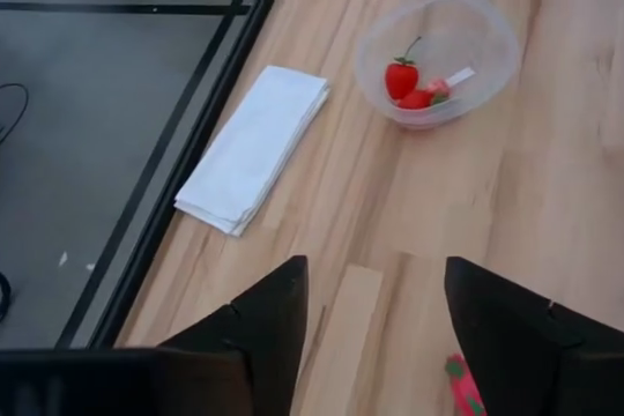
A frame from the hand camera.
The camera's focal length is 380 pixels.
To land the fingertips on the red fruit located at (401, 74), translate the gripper 0.056 m to the right, 0.057 m up and 0.367 m forward.
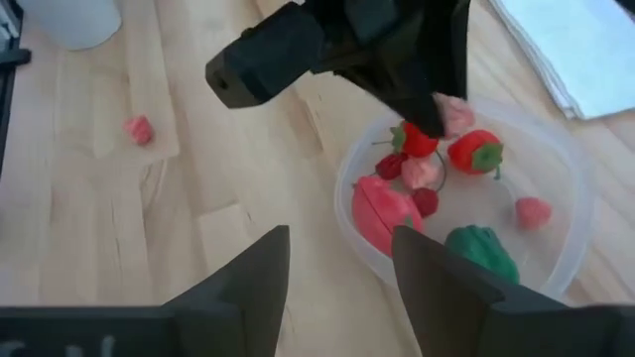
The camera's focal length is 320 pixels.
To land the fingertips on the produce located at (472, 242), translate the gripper 0.098 m to the right, 0.062 m down and 0.095 m forward.
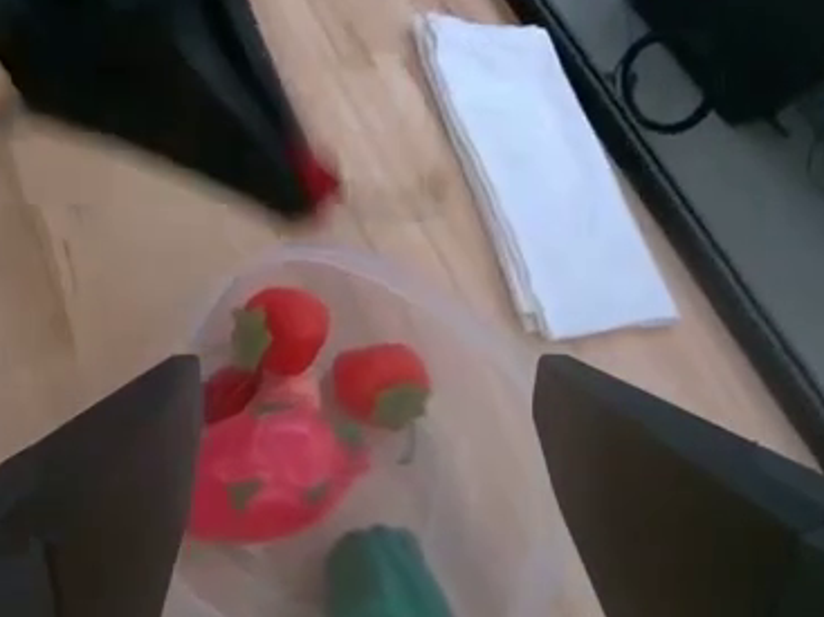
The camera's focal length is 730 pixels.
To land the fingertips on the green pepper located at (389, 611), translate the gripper 0.016 m to the right, 0.148 m down and 0.094 m forward.
